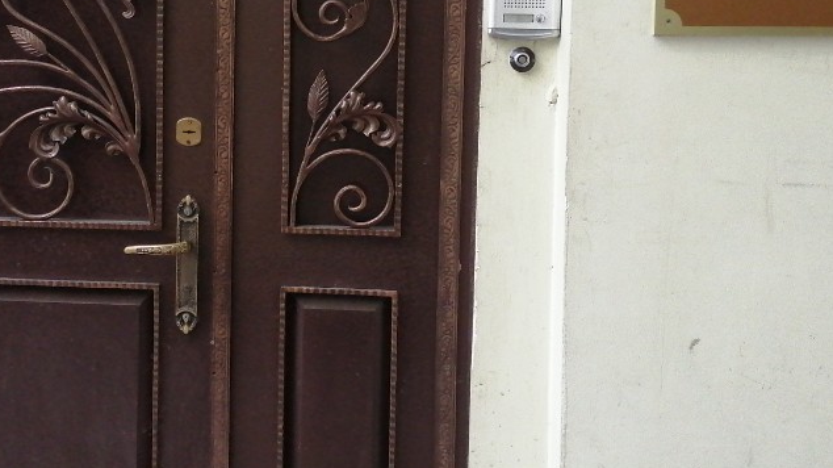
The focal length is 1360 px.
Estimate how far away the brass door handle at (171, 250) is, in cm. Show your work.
Edges: (187, 194), (187, 335)
Actual span ≈ 26.9 cm
Span in pixels = 335 − 194 = 141 px
Depth = focal length × actual span ÷ span in pixels = 1360 × 26.9 ÷ 141 = 259.5 cm
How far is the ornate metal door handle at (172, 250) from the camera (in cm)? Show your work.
Edges: (188, 193), (188, 334)
Actual span ≈ 26.9 cm
Span in pixels = 334 − 193 = 141 px
Depth = focal length × actual span ÷ span in pixels = 1360 × 26.9 ÷ 141 = 259.5 cm
